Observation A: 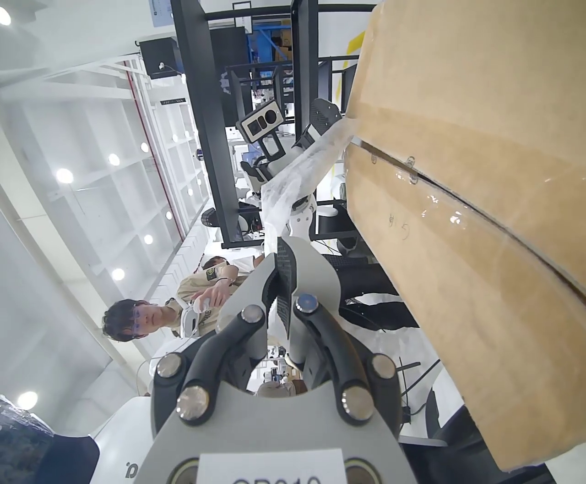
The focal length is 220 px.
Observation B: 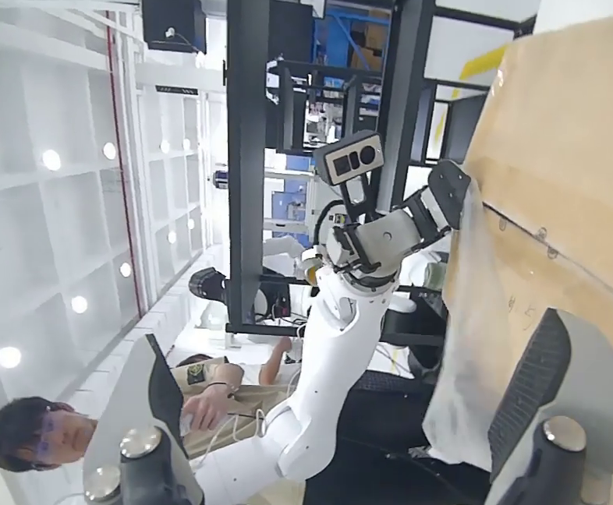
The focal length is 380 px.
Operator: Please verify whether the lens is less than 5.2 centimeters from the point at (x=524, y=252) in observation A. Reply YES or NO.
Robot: NO
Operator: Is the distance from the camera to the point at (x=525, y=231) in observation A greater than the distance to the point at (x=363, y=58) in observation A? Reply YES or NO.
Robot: NO
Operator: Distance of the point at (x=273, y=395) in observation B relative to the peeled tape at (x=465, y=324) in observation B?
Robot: Close to 87 centimeters.
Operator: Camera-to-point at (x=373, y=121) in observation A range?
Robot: About 22 centimeters.
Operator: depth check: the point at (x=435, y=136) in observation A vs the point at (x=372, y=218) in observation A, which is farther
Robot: The point at (x=372, y=218) in observation A is further.
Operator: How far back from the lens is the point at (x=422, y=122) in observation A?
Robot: 15 centimeters from the camera.
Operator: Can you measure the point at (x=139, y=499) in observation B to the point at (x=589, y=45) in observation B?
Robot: 28 centimeters or so.
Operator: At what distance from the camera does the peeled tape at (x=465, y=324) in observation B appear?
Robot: I'd estimate 32 centimeters.
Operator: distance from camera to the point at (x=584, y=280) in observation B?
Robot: Approximately 17 centimeters.
